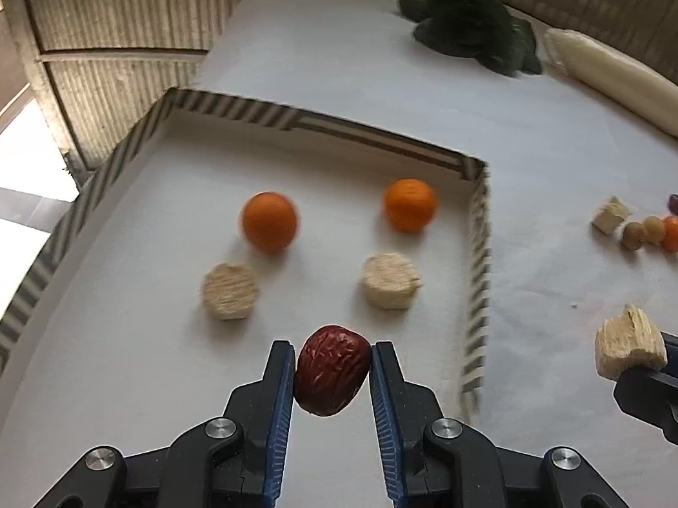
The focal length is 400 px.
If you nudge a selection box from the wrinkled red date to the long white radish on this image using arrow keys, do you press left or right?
right
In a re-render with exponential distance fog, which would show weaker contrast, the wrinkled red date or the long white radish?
the long white radish
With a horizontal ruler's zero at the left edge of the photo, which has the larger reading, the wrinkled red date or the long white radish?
the long white radish
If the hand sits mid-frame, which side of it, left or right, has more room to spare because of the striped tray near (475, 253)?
left
